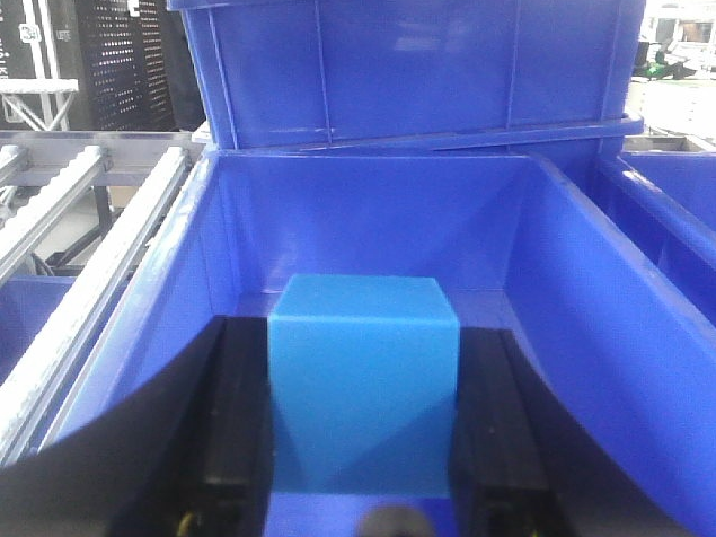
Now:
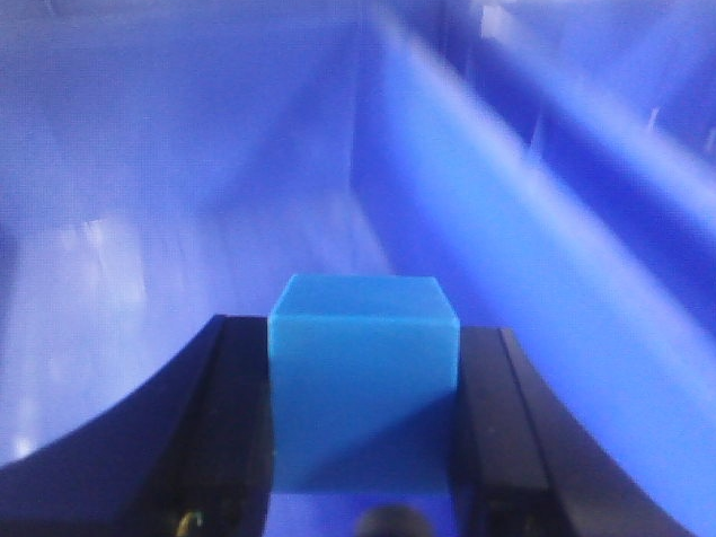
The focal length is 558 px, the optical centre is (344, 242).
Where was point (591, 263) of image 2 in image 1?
[680, 325]
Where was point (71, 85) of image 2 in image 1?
[332, 189]
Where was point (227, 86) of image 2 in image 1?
[427, 200]
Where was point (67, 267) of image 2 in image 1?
hidden
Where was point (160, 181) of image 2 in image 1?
[368, 259]
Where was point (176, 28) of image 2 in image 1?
[404, 161]
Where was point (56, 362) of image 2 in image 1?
hidden
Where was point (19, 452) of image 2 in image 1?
hidden
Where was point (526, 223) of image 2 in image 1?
[640, 302]
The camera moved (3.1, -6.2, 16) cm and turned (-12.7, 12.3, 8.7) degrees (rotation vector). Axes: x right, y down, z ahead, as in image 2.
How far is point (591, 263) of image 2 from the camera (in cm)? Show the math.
Match in image 1: (680, 325)
Lens distortion: small
With the camera's turn undone = (680, 325) rotated by (12.7, -12.3, -8.7) degrees = (533, 160)
Shift in y = 160 - 263 = -103 px
Pixels from centre = 160 - 242 = -82 px
Depth = (focal length × move down - pixels from centre × move ahead) / shift = (558 × (-6.2) - (-82) × 16) / (-103) = (-3459.6 - (-1312)) / (-103) = -2147.6 / (-103) = 20.9 cm
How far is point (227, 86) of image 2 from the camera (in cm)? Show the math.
Match in image 1: (427, 200)
Lens distortion: small
With the camera's turn undone = (427, 200) rotated by (12.7, -12.3, -8.7) degrees = (290, 69)
Shift in x = 290 - 227 = 63 px
Pixels from centre = 290 - 344 = -54 px
Depth = (focal length × move right - pixels from centre × move ahead) / shift = (558 × 3.1 - (-54) × 16) / 63 = (1729.8 - (-864)) / 63 = 2593.8 / 63 = 41.2 cm
